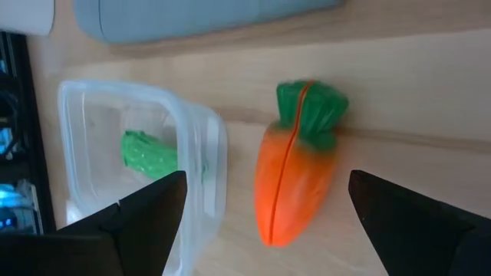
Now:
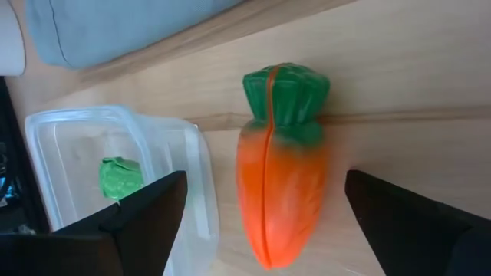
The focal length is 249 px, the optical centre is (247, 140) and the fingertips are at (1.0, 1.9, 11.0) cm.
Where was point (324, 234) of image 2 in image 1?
[321, 224]
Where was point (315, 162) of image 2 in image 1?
[325, 165]
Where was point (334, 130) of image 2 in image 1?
[346, 141]
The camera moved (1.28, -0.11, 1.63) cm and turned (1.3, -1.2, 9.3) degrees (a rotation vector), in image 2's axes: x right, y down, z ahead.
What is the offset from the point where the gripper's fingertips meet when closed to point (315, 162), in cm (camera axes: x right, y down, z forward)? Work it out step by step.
Match in image 1: (325, 165)
Lens distortion: small
With the camera's turn undone = (325, 165) rotated by (-1.3, 1.2, -9.3) degrees = (334, 157)
Disparity in x = 334 - 315 = 19 px
Pixels from centre = 334 - 247 = 87 px
Depth = (focal length * move right - pixels from centre * move ahead) / disparity = (249 * 1.28 - 87 * 1.63) / 19 = (318.72 - 141.81) / 19 = 176.91 / 19 = 9.3 cm
Right of the camera = (x - centre x) * depth / focal length = (315 - 247) * 9.3 / 249 = 2.5 cm
Down from the camera = (y - centre y) * depth / focal length = (162 - 140) * 9.3 / 249 = 0.8 cm
From the fingertips = (right, down, depth) - fingertips = (2.5, 0.8, 9.3) - (1.0, 1.9, 11.0) = (1.5, -1.1, -1.7) cm
Would closing now pinch that exact spot? maybe
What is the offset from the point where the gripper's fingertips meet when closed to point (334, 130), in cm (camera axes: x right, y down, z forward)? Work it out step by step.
Match in image 1: (346, 141)
Lens distortion: small
With the camera's turn undone = (346, 141) rotated by (-1.3, 1.2, -9.3) degrees = (351, 130)
Disparity in x = 351 - 334 = 17 px
Pixels from centre = 351 - 247 = 104 px
Depth = (focal length * move right - pixels from centre * move ahead) / disparity = (249 * 1.28 - 104 * 1.63) / 17 = (318.72 - 169.52) / 17 = 149.2 / 17 = 8.8 cm
Right of the camera = (x - centre x) * depth / focal length = (334 - 247) * 8.8 / 249 = 3.1 cm
Down from the camera = (y - centre y) * depth / focal length = (130 - 140) * 8.8 / 249 = -0.4 cm
From the fingertips = (right, down, depth) - fingertips = (3.1, -0.4, 8.8) - (1.0, 1.9, 11.0) = (2.1, -2.3, -2.2) cm
Would closing now pinch that exact spot? no
